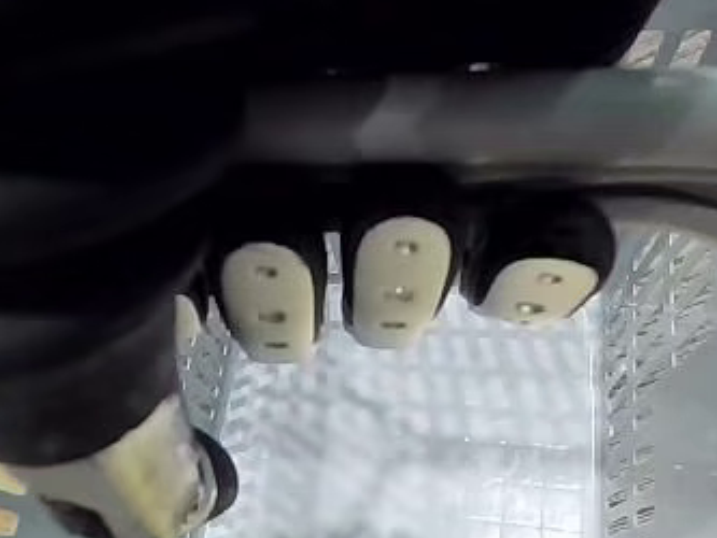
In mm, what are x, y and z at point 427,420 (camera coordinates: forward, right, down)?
(335, 36, 78)

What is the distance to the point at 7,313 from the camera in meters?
0.060

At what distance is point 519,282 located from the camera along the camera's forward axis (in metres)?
0.089

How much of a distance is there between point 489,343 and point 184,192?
302mm

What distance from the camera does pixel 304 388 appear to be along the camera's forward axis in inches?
13.88

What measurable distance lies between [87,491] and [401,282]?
0.052m

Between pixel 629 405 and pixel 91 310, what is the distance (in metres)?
0.267

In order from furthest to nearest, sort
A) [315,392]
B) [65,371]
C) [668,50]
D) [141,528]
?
[315,392] > [668,50] > [141,528] > [65,371]

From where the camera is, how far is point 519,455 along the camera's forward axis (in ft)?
1.045

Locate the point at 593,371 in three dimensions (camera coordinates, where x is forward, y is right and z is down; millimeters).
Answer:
(332, 114, 51)

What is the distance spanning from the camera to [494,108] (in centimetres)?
7.7

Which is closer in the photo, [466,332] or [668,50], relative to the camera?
[668,50]

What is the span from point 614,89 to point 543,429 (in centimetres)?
27.2

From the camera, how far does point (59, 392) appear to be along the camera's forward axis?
0.068m

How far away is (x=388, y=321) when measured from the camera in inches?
3.80

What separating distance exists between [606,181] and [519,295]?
19 mm

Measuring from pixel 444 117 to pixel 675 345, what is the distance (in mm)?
205

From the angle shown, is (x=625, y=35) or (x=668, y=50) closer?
(x=625, y=35)

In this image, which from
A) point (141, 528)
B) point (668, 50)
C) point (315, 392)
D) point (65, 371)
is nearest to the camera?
point (65, 371)

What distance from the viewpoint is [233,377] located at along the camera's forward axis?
1.176 feet

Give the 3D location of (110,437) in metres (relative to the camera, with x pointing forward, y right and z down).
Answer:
(0.077, -0.031, 0.021)

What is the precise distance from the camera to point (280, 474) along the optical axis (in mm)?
330
